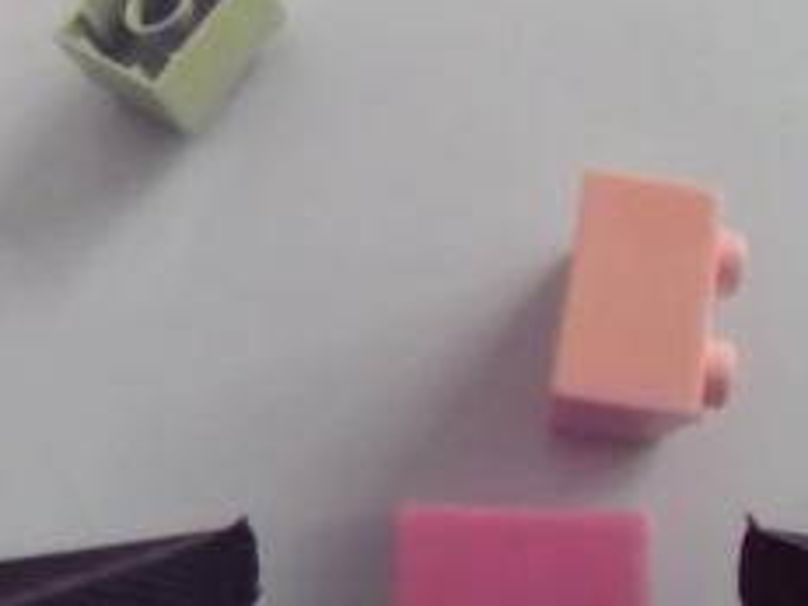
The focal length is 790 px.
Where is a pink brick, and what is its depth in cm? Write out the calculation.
Pixel: (522, 593)
Edges: (397, 591), (648, 598)
Span in the image = sqrt((648 - 397)**2 + (598 - 591)**2) = 251 px
True span ~ 3.1 cm
Depth = focal length * true span / span in the image = 790 * 3.1 / 251 = 9.8 cm
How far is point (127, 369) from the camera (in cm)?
13.5
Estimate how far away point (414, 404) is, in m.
0.131
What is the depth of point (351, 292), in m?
0.136
